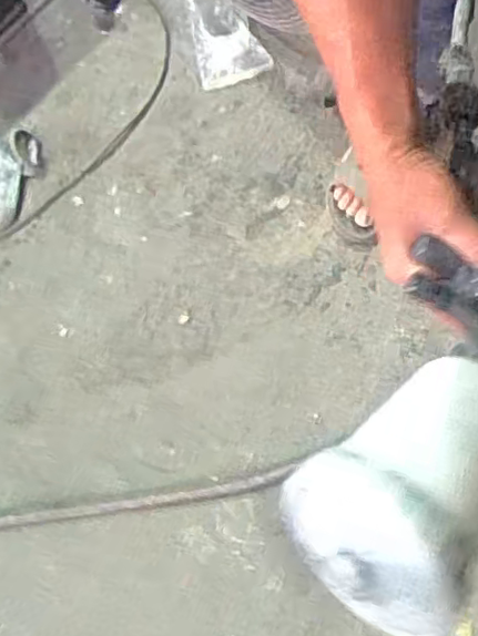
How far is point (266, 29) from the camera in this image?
40.92 inches

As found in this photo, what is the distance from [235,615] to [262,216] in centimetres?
54.2

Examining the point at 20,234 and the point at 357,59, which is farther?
the point at 20,234

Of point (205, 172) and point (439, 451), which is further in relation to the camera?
point (205, 172)

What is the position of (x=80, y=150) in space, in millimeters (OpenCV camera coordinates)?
(-239, -259, 1051)

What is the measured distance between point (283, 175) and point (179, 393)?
35.6 centimetres

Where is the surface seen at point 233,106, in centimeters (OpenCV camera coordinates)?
(-0.7, -33.2, 104.9)

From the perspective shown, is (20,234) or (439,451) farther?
(20,234)

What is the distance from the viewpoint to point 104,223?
1.020 meters

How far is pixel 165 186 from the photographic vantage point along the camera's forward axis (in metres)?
1.025

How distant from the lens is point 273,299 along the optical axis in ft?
3.219

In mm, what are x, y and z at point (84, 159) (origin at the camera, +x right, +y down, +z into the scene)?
(-232, -245, 1048)

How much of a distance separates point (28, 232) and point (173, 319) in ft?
0.820

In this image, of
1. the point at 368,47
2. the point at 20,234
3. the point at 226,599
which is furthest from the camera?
the point at 20,234

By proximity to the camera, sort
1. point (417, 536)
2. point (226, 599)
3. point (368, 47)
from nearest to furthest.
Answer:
point (417, 536), point (368, 47), point (226, 599)

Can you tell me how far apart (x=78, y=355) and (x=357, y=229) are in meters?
0.434

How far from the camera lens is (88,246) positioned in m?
1.010

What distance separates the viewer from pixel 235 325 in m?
0.974

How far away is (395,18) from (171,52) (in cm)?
73.5

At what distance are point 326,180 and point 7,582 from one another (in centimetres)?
68.9

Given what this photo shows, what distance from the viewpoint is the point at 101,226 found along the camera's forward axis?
3.339 feet

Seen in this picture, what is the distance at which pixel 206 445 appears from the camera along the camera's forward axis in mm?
946

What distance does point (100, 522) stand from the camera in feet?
3.048
